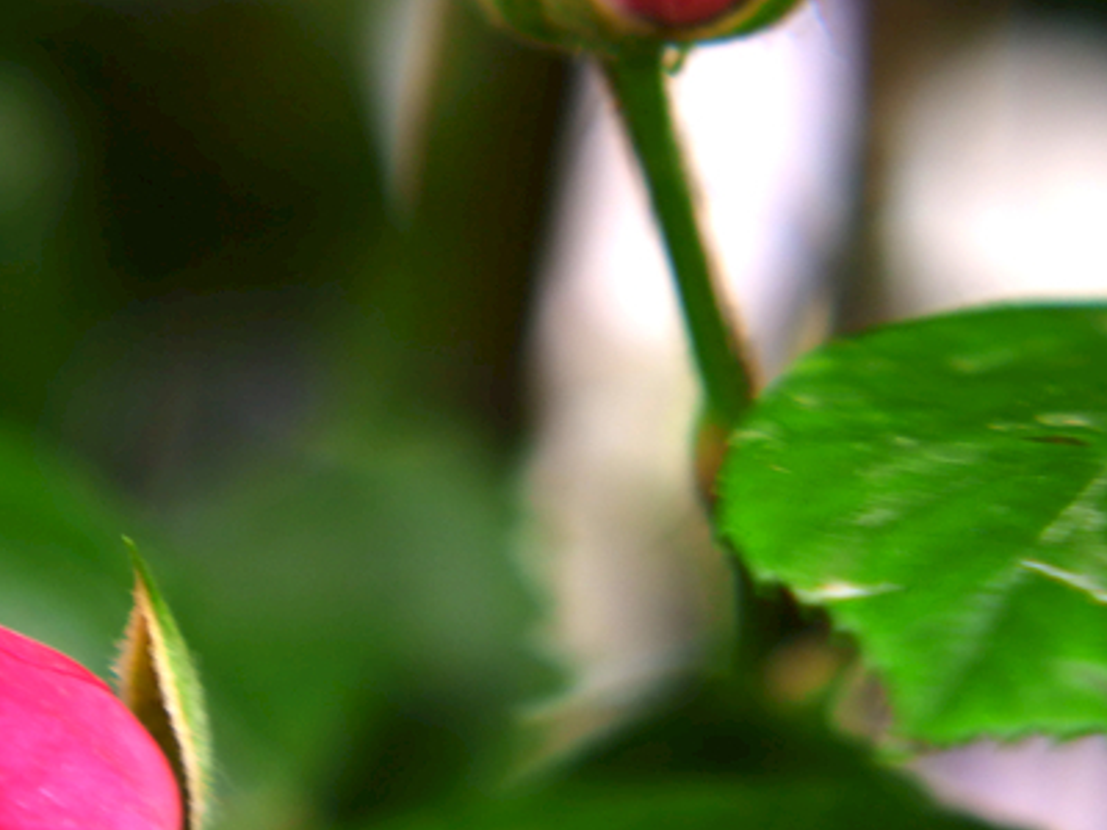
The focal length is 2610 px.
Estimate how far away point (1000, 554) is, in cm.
11.8
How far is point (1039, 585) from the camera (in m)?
0.116
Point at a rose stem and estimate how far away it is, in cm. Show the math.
Position in the image: (684, 247)
Endpoints: (635, 53), (712, 485)
Size in the image = sqrt((712 - 635)^2 + (485 - 53)^2) = 439 px
Physical size: about 2.4 cm
Distance = focal length * physical size / size in the image = 2610 * 2.4 / 439 = 14.3 cm
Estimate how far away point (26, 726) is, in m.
0.117
